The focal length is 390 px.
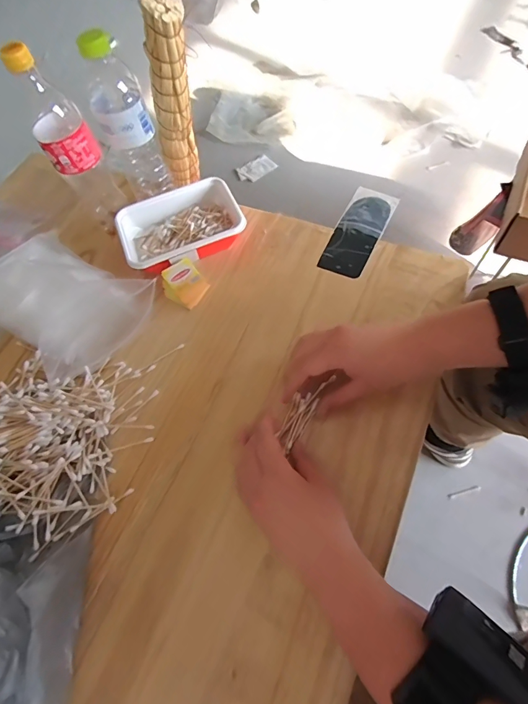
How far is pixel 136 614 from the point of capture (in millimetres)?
378

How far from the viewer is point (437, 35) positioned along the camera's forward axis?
5.040 ft

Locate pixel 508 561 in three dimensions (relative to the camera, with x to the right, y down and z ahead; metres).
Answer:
(0.509, 0.437, 0.804)

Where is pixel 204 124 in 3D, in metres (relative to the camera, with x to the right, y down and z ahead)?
(-0.228, -0.877, 1.487)

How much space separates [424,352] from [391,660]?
0.245m

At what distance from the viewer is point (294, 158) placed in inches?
53.38

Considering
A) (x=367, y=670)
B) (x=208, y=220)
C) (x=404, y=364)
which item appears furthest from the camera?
(x=208, y=220)

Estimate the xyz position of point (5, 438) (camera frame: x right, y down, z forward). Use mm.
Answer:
(-280, 94, 420)

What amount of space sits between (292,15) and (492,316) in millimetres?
1927

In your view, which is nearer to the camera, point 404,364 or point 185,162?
point 404,364

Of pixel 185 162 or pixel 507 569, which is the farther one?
pixel 507 569

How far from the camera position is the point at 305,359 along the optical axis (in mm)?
404

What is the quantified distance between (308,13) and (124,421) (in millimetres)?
1990

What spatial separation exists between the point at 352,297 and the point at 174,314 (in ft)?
0.772

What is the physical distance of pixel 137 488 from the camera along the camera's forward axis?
426mm

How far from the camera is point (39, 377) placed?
0.485 meters

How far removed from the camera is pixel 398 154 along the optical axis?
51.69 inches

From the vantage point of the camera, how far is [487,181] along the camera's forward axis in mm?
1253

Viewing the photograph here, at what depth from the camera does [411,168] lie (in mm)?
1297

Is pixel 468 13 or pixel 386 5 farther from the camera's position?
pixel 386 5

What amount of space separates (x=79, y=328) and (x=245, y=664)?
0.410 meters

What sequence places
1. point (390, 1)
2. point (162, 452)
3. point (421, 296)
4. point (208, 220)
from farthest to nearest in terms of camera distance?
point (390, 1) > point (208, 220) > point (421, 296) > point (162, 452)

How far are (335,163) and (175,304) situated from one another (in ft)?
3.534
